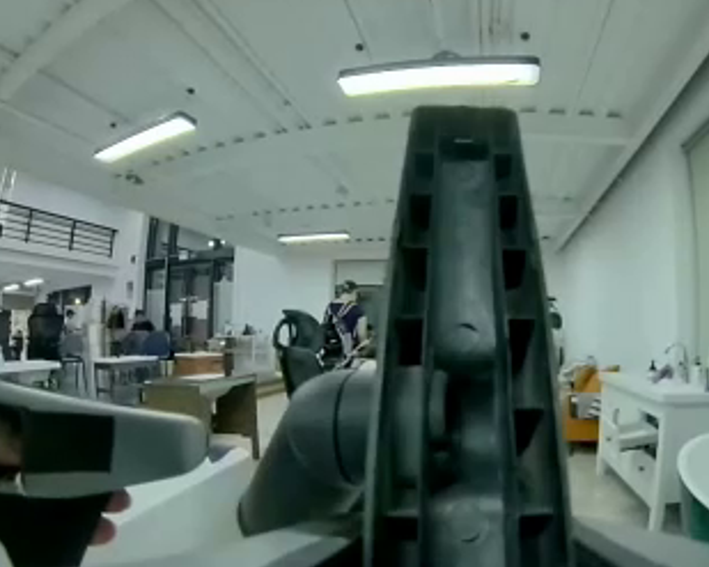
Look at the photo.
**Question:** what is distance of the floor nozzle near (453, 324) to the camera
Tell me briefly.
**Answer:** About 10 centimetres.

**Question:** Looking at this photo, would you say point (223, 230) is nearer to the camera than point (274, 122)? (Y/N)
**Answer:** N

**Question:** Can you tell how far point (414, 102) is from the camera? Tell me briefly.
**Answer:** Approximately 271 centimetres.

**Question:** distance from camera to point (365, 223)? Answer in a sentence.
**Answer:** I'd estimate 512 centimetres.

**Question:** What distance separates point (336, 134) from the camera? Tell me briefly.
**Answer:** 319 centimetres, roughly.

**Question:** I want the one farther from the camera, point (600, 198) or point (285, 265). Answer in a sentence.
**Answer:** Point (285, 265) is further away.

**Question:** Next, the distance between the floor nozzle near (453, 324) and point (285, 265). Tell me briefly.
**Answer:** Looks like 550 centimetres.

